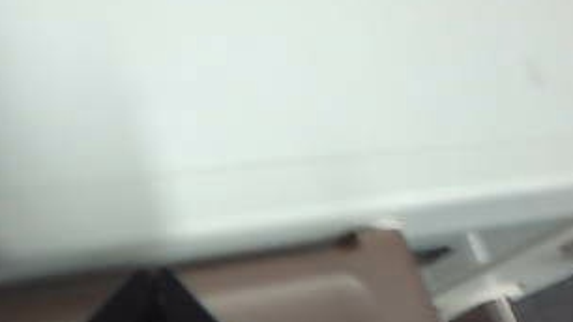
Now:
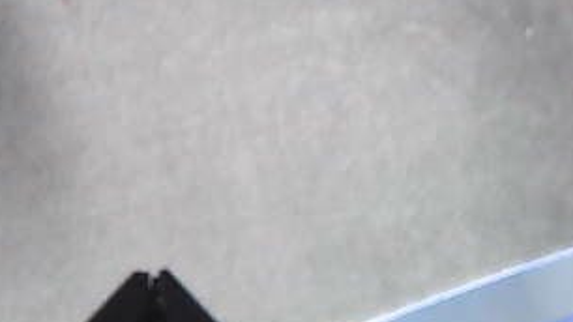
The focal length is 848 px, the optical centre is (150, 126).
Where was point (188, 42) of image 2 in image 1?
out of view
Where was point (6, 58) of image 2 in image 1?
out of view
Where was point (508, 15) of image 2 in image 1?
out of view
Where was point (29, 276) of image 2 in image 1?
out of view
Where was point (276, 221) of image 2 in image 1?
out of view
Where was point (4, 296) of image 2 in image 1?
out of view
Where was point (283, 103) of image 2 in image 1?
out of view
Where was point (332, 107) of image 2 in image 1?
out of view
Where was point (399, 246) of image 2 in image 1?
out of view
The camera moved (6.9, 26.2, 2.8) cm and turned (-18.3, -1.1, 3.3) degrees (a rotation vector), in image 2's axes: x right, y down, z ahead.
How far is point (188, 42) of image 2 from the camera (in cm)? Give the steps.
Match in image 1: out of view, so can't triangulate
Estimated depth: about 31.9 cm
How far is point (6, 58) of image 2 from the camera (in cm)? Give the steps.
Match in image 1: out of view, so can't triangulate
Estimated depth: about 29.7 cm
